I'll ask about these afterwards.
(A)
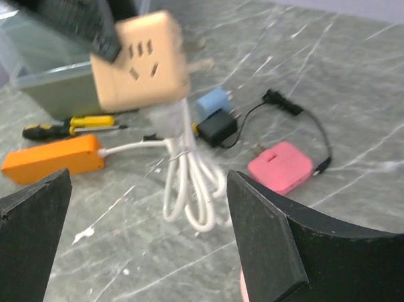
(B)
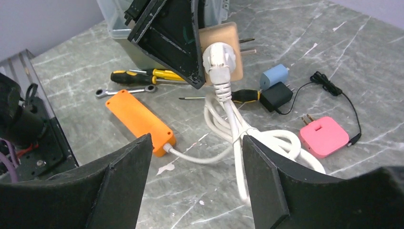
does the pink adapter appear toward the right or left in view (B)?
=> Right
